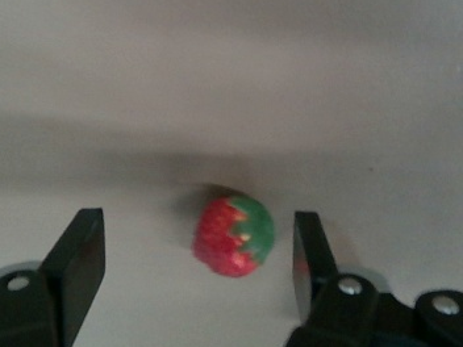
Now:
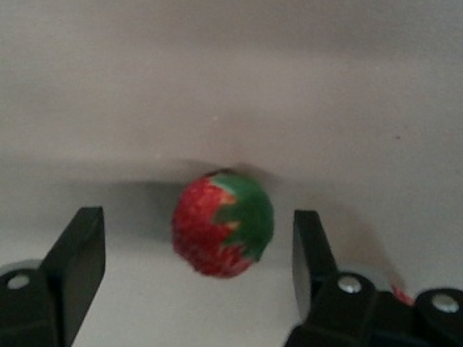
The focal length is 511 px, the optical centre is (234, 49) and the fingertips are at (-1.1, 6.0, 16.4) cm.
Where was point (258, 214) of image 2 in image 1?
[265, 224]
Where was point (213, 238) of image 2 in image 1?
[229, 247]
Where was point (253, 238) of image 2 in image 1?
[260, 244]
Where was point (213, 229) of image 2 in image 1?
[230, 240]
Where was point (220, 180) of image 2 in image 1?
[233, 201]
